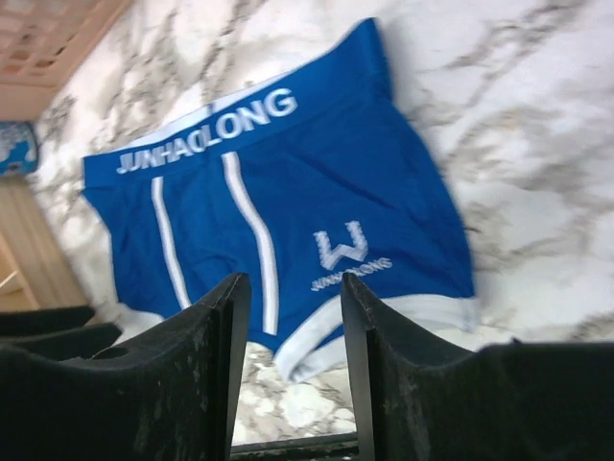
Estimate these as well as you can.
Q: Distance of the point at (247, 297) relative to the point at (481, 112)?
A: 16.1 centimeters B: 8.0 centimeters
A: A: 16.1 centimeters
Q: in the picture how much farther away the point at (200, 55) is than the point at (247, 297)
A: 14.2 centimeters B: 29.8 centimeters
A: A: 14.2 centimeters
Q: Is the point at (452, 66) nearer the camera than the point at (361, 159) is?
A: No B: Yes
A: B: Yes
